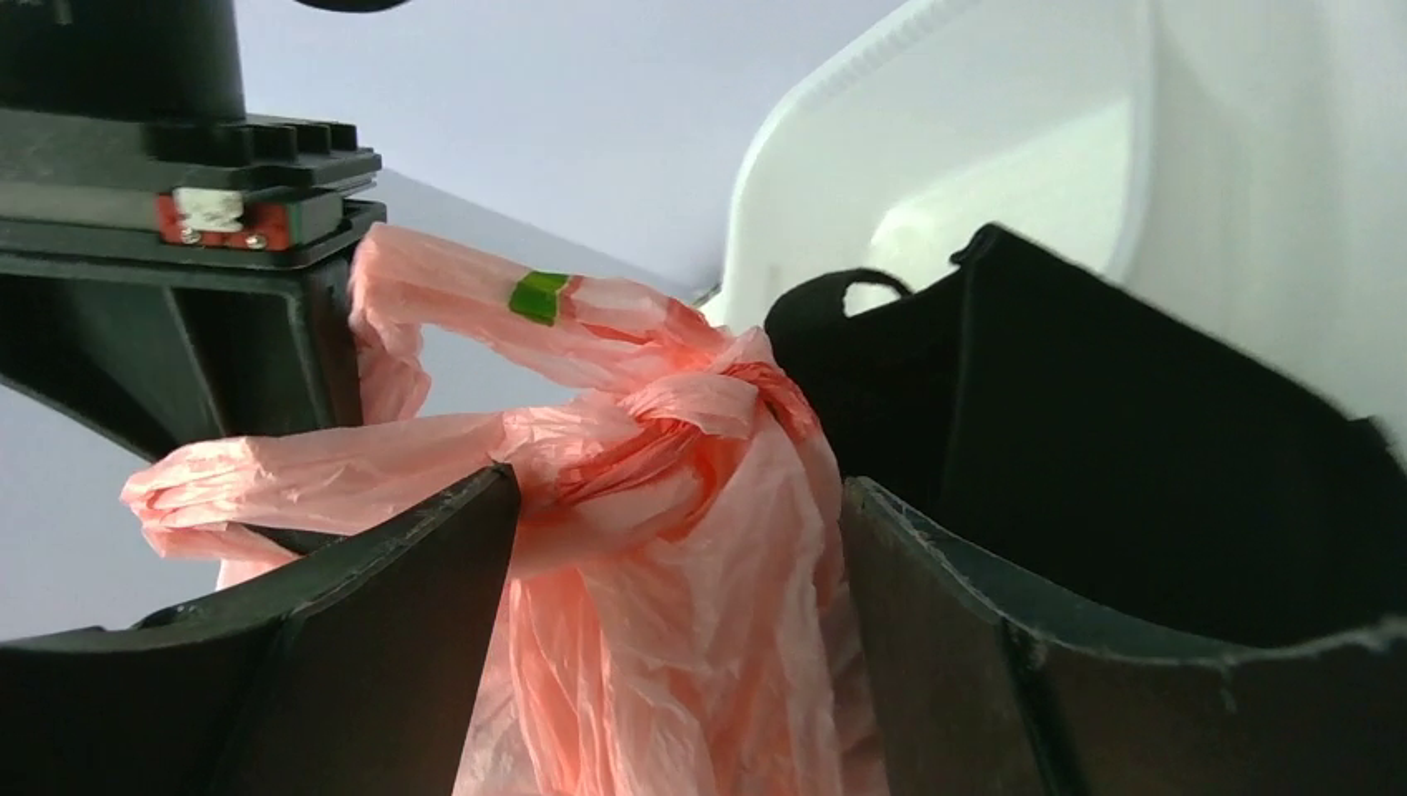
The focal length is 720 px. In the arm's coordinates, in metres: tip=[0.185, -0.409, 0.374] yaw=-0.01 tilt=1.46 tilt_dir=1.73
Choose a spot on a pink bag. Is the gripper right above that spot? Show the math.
Pink bag: at (671, 687)
Spot straight below the gripper: (674, 488)
Offset right in the image ≈ -0.011 m
Offset up in the image ≈ -0.037 m
Image right, in the arm's axes = (cos(yaw), sin(yaw)) = (cos(-0.01), sin(-0.01)) = (1.000, -0.010)
Image up, in the arm's axes = (-sin(yaw), cos(yaw)) = (0.010, 1.000)
Move = offset right × image right + offset up × image up = -0.011 × (1.000, -0.010) + (-0.037) × (0.010, 1.000) = (-0.011, -0.037) m
Goal = tip + move = (0.185, -0.409) + (-0.011, -0.037) = (0.174, -0.446) m
Length of the move = √((-0.011)² + (-0.037)²) = 0.039 m
Lined up (within 0.02 m)? 0.039 ≥ 0.02, so no
